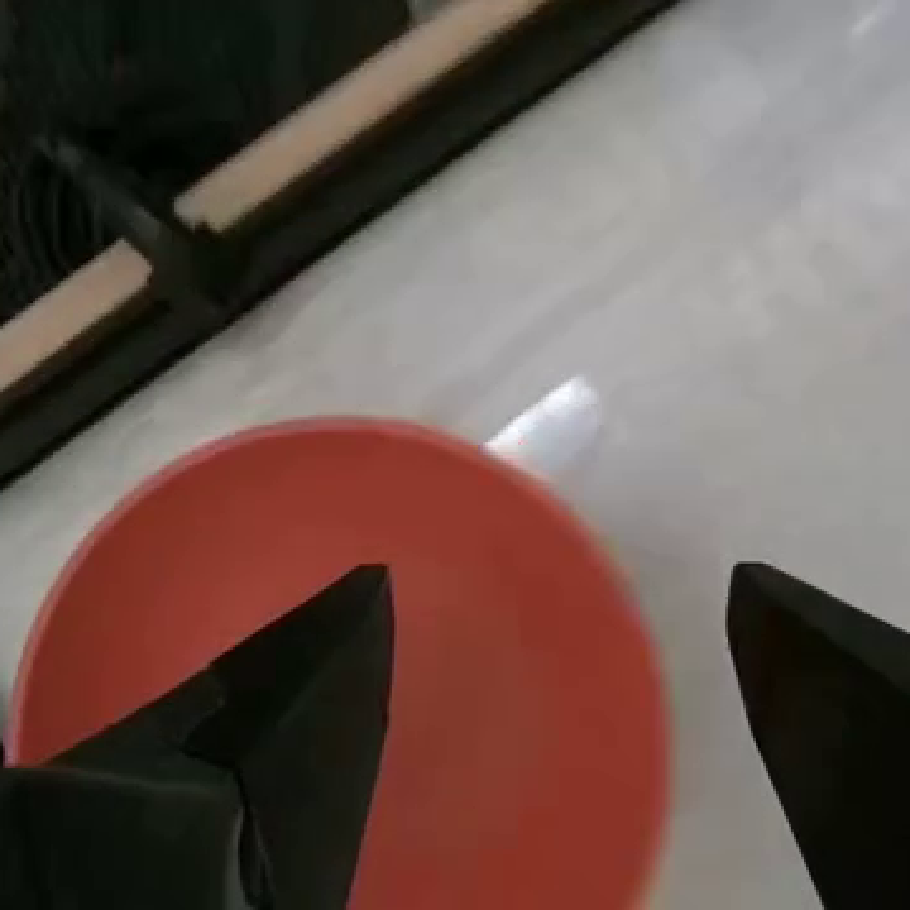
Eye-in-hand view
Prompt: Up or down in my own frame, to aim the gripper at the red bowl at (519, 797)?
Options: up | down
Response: down

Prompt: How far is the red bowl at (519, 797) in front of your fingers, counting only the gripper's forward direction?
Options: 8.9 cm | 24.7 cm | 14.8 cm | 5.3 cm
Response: 8.9 cm

